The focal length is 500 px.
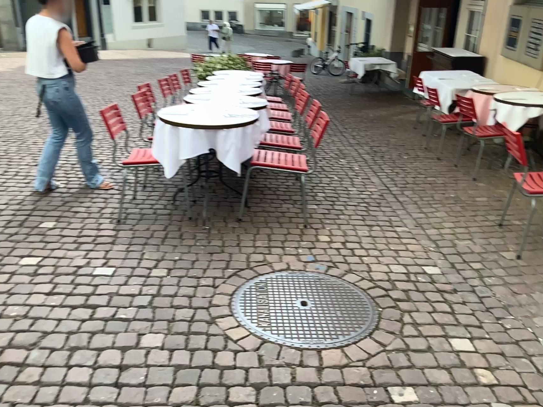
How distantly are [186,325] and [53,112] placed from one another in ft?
8.14

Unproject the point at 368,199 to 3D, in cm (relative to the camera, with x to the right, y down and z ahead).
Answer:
(81, -3, 425)

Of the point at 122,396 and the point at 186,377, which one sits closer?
the point at 122,396

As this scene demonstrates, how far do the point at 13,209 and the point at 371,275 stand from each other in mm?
2580

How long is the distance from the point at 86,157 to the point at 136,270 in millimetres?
1647

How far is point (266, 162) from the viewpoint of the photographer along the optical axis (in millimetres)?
3581

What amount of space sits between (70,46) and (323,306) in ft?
9.49

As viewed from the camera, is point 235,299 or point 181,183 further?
point 181,183

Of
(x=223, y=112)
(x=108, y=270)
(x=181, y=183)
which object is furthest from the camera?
(x=181, y=183)

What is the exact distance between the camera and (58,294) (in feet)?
8.20

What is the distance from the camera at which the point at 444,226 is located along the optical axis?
12.1 ft

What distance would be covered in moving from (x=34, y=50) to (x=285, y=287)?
9.27 ft

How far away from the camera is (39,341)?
2.12m

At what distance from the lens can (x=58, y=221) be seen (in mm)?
3449

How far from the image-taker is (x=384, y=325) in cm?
240

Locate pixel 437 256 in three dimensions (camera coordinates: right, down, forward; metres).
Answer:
(1.04, 0.33, 3.18)

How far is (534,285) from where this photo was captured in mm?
2822

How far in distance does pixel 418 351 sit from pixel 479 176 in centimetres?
324

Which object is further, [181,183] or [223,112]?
[181,183]

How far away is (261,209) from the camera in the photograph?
3923 millimetres

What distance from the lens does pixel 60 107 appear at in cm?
390

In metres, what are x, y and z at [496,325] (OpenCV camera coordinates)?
(1.07, 0.58, 2.43)

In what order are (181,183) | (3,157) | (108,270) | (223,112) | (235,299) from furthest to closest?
1. (3,157)
2. (181,183)
3. (223,112)
4. (108,270)
5. (235,299)
